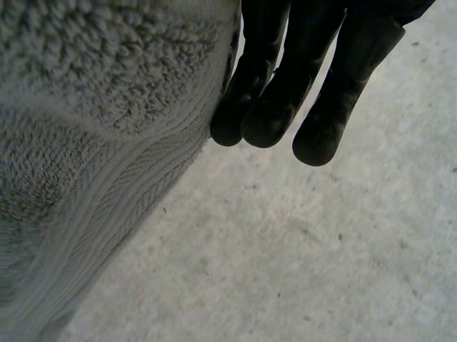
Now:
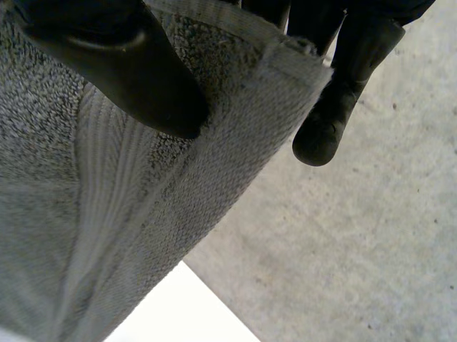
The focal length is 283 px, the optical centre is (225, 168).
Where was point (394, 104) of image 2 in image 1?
[339, 234]
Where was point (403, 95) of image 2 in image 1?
[347, 225]
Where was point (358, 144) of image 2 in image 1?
[307, 284]
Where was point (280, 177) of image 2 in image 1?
[212, 330]
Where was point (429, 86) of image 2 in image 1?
[371, 216]
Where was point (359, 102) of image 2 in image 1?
[302, 232]
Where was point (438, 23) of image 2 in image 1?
[366, 154]
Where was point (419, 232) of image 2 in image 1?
out of view
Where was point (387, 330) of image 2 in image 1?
out of view
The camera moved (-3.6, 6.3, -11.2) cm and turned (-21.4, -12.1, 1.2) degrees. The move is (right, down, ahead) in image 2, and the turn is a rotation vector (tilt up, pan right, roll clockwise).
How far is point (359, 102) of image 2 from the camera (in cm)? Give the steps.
In image 1: (302, 232)
Lens distortion: small
Without the rotation = (302, 232) rotated by (21.4, 12.1, -1.2) degrees = (371, 123)
Parallax in y = 123 - 102 = 21 px
Pixels from centre = 123 - 168 = -45 px
Depth = (focal length * move down - pixels from centre * move ahead) / parallax = (283 * 6.3 - (-45) * (-11.2)) / 21 = (1782.9 - 504) / 21 = 1278.9 / 21 = 60.9 cm
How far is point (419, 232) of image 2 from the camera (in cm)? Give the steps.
In image 1: out of view, so can't triangulate
Estimated depth: about 56.9 cm
